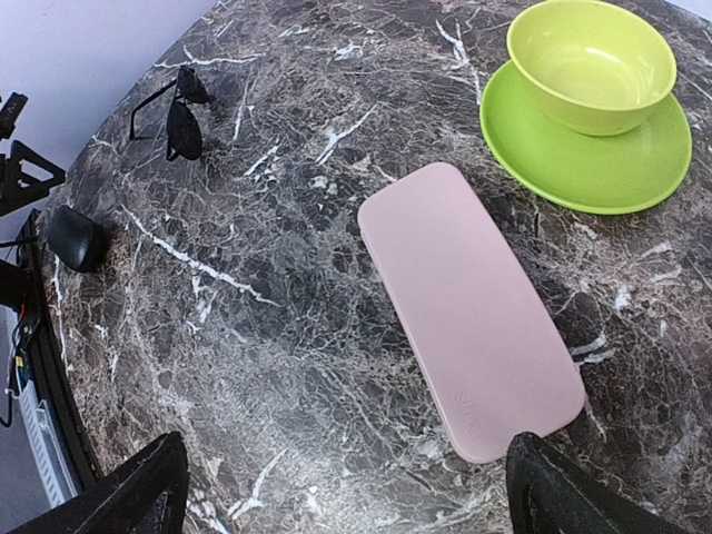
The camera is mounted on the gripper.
Ignoring sideways offset, the pink case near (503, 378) is ahead of the fingertips along the gripper's pointing direction by six centimetres.
The side offset from the fingertips to the pink case works out to seven centimetres right.
